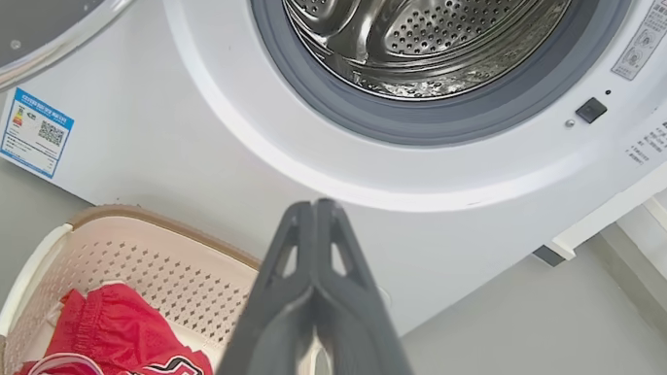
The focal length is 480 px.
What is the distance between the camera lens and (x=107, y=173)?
572 millimetres

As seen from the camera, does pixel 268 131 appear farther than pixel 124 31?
Yes

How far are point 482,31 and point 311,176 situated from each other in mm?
453

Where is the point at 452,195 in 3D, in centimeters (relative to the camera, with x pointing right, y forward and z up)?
(13.7, 55.8, -1.0)

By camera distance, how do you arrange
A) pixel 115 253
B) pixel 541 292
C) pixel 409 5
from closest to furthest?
pixel 115 253, pixel 409 5, pixel 541 292

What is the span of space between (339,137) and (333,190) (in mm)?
66

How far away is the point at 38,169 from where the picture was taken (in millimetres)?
582

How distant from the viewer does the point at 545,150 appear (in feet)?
1.69

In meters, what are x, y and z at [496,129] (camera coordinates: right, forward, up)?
(0.172, 0.511, 0.061)

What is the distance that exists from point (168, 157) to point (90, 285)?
0.555 ft

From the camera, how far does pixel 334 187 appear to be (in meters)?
0.56

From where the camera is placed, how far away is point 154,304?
22.41 inches

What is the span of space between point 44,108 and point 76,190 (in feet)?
0.39

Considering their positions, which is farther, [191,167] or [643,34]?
[191,167]

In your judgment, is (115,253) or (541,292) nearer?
(115,253)

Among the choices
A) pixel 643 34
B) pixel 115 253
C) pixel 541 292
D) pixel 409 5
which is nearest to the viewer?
pixel 643 34

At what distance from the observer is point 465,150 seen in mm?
527

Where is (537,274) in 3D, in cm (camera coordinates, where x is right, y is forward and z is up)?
(56.0, 132.7, -24.1)

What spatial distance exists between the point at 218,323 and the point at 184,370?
121 millimetres

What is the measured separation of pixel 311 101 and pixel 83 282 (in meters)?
0.33

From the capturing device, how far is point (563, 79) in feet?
1.54

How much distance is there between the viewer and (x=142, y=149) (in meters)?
0.54

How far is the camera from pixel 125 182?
0.58m
